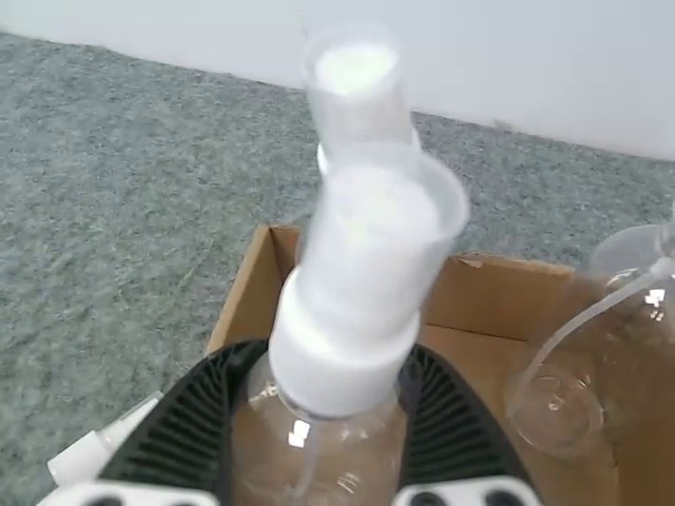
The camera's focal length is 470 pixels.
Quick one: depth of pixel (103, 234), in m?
0.25
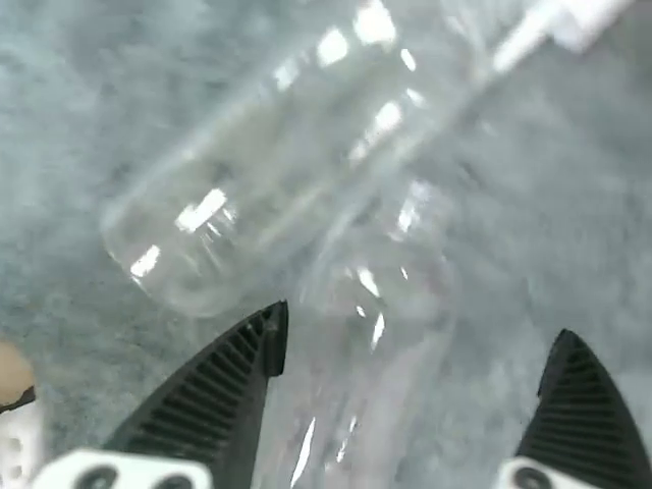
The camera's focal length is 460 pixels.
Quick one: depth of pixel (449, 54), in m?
0.13
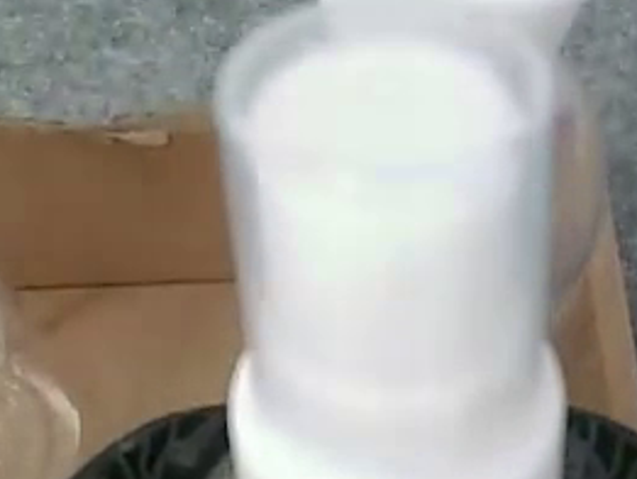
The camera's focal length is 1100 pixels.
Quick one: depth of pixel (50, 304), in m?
0.22
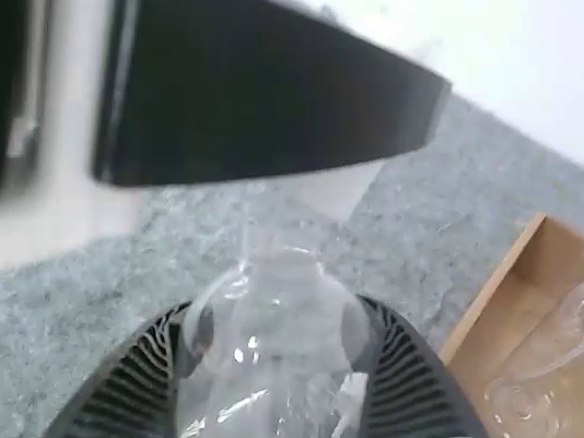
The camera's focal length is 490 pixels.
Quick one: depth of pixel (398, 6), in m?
0.47
